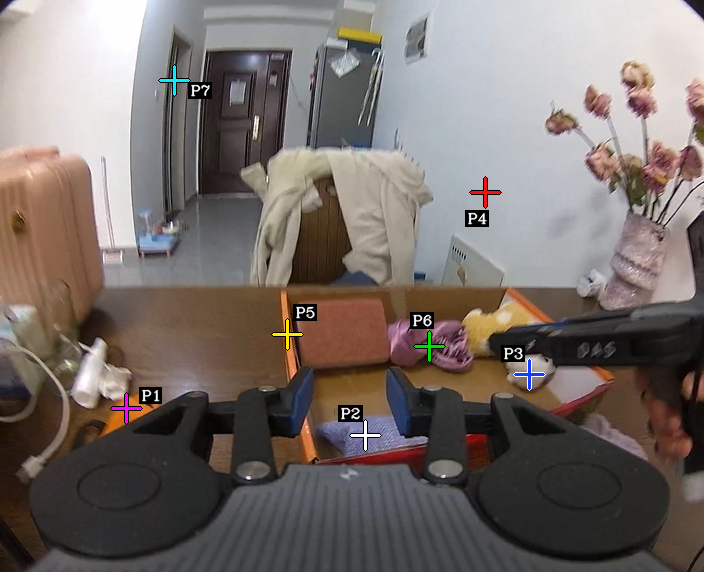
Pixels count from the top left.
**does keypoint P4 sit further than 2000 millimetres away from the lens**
No

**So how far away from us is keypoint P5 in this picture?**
Close to 298 millimetres.

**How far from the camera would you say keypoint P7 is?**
It's 2715 millimetres away.

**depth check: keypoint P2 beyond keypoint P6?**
No

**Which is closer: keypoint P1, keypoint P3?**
Keypoint P1, it seems.

